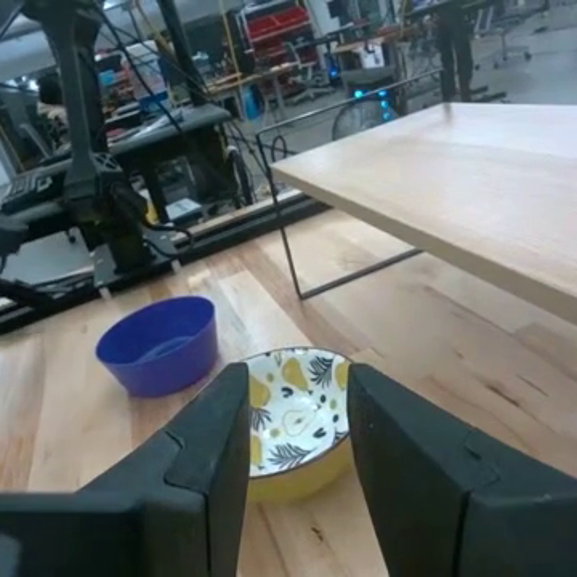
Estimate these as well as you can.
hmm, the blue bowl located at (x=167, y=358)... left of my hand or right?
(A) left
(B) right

(A)

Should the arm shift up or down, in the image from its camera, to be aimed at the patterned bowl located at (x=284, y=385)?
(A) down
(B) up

(A)

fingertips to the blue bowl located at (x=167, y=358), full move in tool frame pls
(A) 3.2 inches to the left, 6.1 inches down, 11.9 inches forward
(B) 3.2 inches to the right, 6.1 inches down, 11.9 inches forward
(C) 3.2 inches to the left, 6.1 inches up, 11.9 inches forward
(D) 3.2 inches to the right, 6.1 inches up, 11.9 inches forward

(A)

